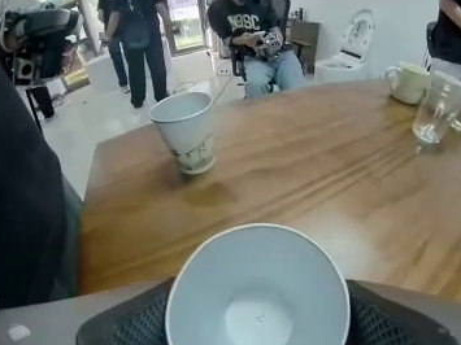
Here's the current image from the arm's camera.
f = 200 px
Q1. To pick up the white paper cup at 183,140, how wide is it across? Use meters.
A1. About 0.057 metres.

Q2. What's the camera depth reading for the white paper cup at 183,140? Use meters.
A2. It's 0.207 metres away.

